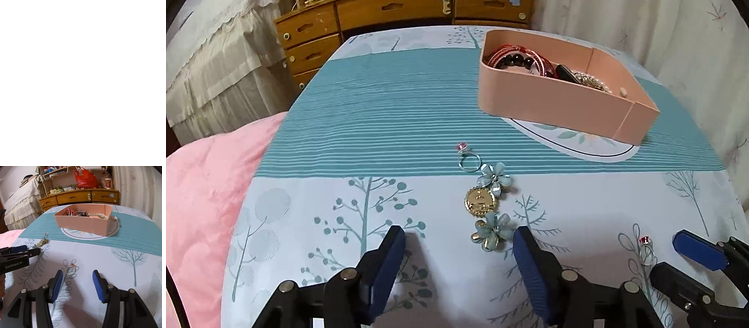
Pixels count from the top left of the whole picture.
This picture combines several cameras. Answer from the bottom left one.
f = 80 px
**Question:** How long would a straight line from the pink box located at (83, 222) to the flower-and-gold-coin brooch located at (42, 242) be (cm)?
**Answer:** About 12.8cm

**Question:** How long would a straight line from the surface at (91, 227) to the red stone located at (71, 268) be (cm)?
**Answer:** About 11.6cm

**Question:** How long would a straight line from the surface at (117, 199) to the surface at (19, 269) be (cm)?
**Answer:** About 108.5cm

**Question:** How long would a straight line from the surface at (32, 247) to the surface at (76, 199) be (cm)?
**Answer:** About 93.8cm

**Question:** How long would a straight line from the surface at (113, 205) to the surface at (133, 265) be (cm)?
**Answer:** About 38.7cm

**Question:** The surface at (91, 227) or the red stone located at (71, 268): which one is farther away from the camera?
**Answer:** The surface at (91, 227)

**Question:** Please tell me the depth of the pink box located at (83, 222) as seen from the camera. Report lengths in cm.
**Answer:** About 19.3cm

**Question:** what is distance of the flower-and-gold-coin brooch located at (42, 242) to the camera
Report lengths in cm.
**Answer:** About 20.0cm

